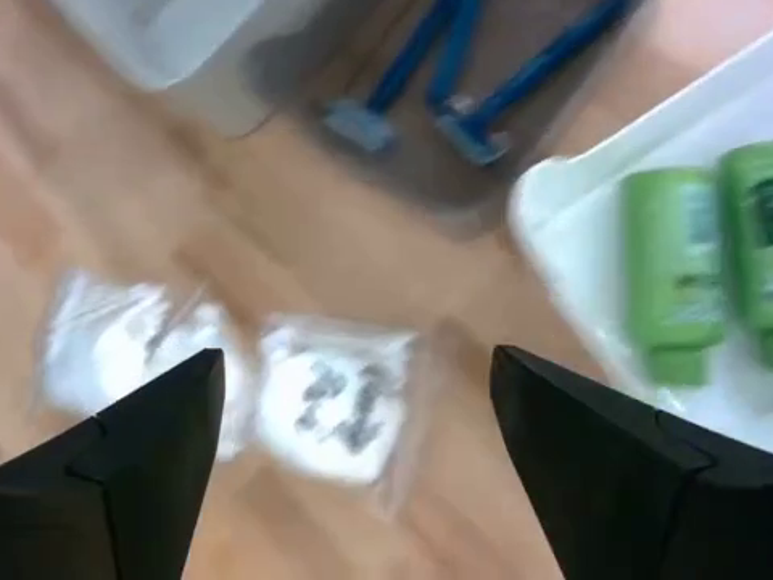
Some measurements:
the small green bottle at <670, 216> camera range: 23cm
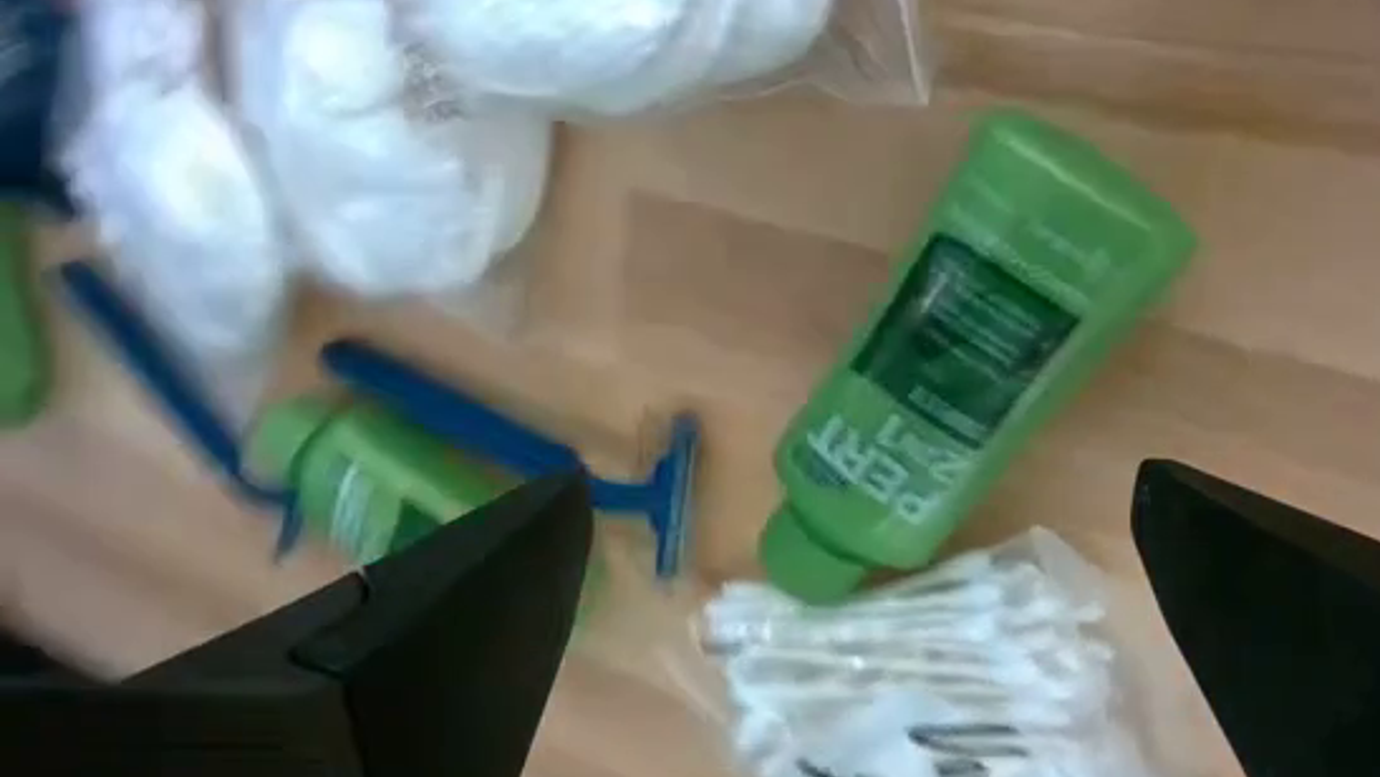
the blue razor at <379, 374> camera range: 22cm
